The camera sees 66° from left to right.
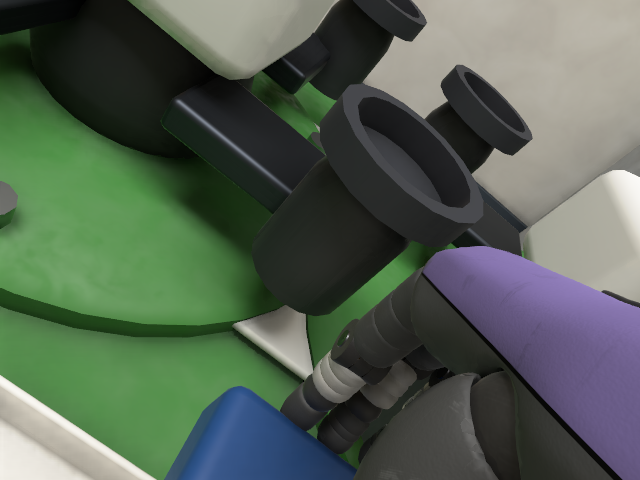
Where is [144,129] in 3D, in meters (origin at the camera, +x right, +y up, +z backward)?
(-0.183, 0.115, -0.515)

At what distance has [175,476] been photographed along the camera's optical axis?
146 millimetres

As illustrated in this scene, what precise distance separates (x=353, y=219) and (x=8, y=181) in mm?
301

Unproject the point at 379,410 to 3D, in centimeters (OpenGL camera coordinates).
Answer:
(2.1, -6.1, -17.7)

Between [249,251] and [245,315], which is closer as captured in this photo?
[245,315]

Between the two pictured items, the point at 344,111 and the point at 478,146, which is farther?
the point at 478,146

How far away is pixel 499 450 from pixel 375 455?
0.86 inches

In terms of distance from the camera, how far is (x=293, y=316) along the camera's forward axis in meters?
0.56

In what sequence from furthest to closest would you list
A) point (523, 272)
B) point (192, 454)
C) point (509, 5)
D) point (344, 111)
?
1. point (509, 5)
2. point (344, 111)
3. point (192, 454)
4. point (523, 272)

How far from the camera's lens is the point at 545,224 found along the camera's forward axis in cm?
61.9

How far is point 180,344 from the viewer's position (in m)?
0.47

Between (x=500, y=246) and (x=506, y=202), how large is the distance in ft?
10.25

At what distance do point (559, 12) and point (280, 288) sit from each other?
10.377ft

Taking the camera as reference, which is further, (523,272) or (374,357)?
(374,357)

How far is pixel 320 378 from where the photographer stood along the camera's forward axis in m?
0.16

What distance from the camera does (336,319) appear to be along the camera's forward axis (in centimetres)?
57.3

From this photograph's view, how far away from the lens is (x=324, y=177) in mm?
400

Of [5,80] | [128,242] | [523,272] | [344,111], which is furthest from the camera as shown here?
[5,80]

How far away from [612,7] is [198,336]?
3262 millimetres

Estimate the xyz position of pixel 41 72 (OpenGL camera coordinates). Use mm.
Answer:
(-288, 173, -511)

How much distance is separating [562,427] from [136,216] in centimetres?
47.8

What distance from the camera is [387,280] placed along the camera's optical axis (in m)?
0.69

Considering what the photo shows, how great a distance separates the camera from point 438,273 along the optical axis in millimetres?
119
